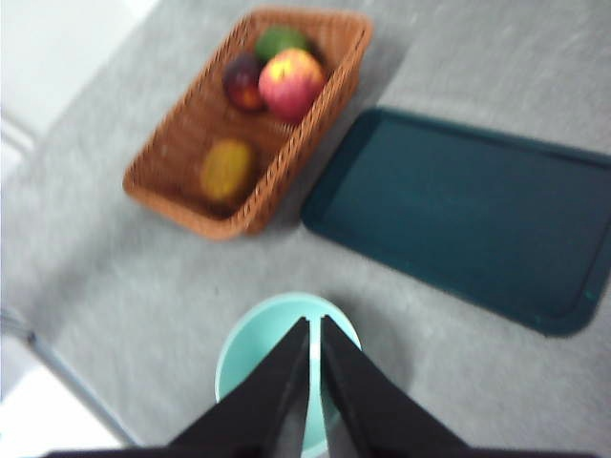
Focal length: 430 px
<question>does the gripper need to shift left to line up with the bowl located at column 250, row 334
(yes/no)</question>
<answer>Yes.</answer>
<question>What direction, left or right, puts the gripper in line with the dark tray located at column 457, row 210?</question>
<answer>Right.</answer>
<question>How far in the gripper's pointing direction does the bowl located at column 250, row 334 lie beyond the fingertips? Roughly is fine. Write numbers in words.</question>
<answer>Twenty centimetres.</answer>
<question>What is the projected distance from the fingertips to the dark tray located at column 457, row 210 along the approach direction? Roughly is fine. Write numbers in words.</question>
<answer>Twenty-six centimetres.</answer>
<question>For the gripper to line up with the bowl located at column 250, row 334, what vertical move in the gripper frame is needed? Roughly is fine. Write numbers in words.</question>
<answer>Fourteen centimetres down.</answer>
